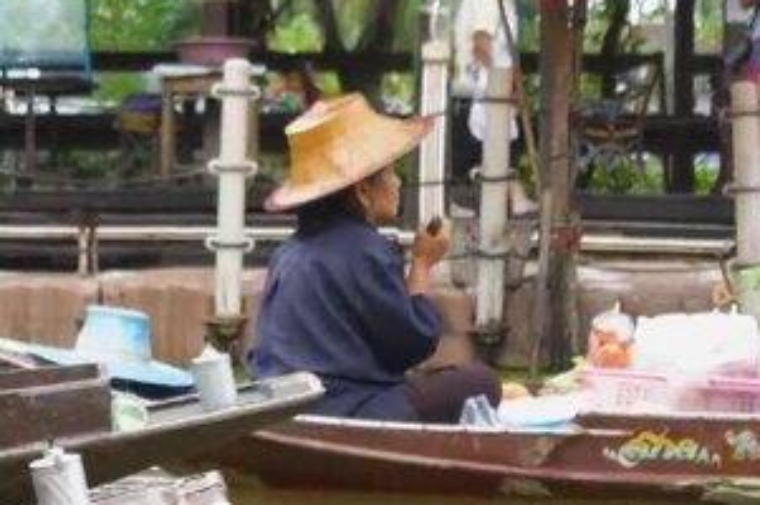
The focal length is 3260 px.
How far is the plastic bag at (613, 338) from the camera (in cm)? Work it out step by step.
Edges: (618, 301), (617, 368)
Actual span ~ 22.6 cm
Span in the image = sqrt((618 - 617)**2 + (368 - 301)**2) = 67 px
Distance from the camera = focal length * actual span / span in the image = 3260 * 22.6 / 67 = 1099.6 cm
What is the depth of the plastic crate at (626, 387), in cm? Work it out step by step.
Edges: (581, 389), (671, 391)
Actual span ~ 29.6 cm
Span in the image = sqrt((671 - 581)**2 + (391 - 389)**2) = 90 px
Distance from the camera = focal length * actual span / span in the image = 3260 * 29.6 / 90 = 1072.2 cm
